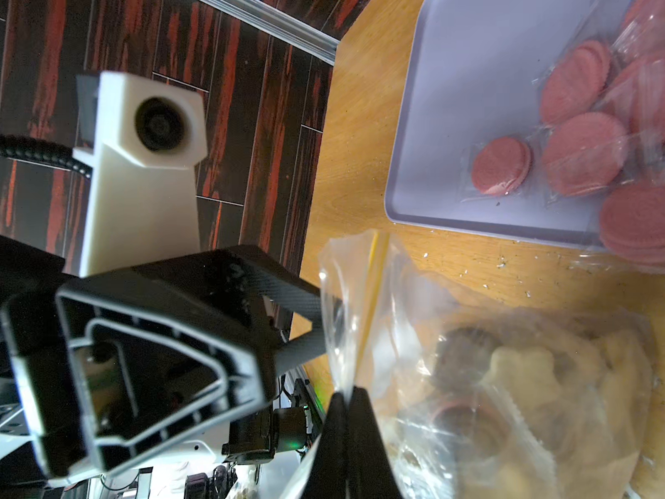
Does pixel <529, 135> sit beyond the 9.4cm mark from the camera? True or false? True
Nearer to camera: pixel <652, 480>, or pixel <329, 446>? Pixel <329, 446>
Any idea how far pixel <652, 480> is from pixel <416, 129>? About 32.0cm
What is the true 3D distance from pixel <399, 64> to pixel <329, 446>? About 45.7cm
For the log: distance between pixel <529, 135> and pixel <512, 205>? About 4.8cm
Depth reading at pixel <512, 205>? About 21.1cm
